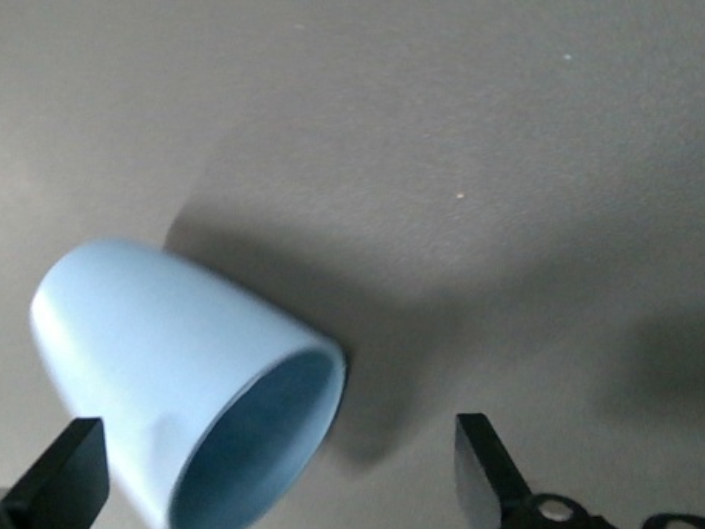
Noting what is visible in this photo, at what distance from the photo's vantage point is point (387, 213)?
0.19 meters

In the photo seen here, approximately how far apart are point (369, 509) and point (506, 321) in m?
0.10

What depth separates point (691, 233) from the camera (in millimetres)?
146

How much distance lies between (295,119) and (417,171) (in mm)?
48

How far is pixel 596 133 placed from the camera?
150mm

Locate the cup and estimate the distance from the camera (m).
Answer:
[178, 377], 0.178 m

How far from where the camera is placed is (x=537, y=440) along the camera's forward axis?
0.607 ft

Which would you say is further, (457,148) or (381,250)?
(381,250)

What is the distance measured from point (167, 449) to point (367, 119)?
0.376 feet

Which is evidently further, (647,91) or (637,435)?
(637,435)

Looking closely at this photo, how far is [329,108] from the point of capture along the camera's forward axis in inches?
7.53

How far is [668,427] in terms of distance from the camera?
16.3 centimetres

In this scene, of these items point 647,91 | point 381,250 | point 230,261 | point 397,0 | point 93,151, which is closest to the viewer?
point 647,91

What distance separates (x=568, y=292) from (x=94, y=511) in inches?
5.25

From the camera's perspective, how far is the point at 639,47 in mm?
140

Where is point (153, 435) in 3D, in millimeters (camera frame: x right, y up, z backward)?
(-58, -50, -174)

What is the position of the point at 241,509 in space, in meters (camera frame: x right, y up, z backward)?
(-0.040, -0.088, -0.219)

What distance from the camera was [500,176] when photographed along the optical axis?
16.7 centimetres
